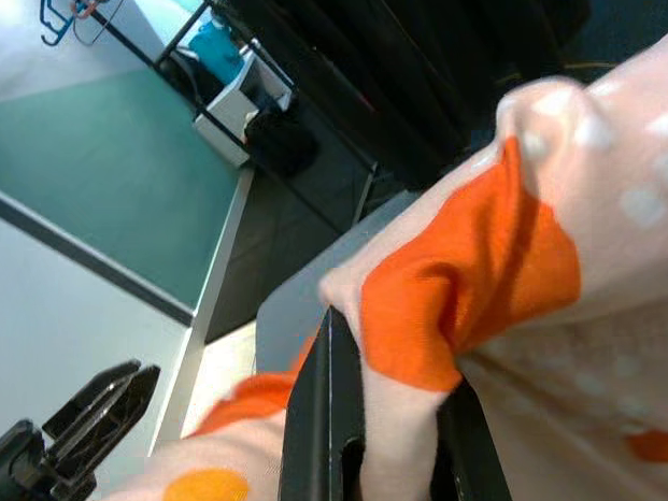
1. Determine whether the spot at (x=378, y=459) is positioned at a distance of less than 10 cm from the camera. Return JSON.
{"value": true}
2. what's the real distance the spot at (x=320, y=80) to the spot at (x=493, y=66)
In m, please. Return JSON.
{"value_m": 0.337}
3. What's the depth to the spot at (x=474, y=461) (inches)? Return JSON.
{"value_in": 2.4}
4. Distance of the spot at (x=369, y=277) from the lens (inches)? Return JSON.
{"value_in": 2.9}
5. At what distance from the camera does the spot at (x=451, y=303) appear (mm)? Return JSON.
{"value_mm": 75}
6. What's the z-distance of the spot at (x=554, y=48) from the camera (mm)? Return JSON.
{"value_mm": 825}
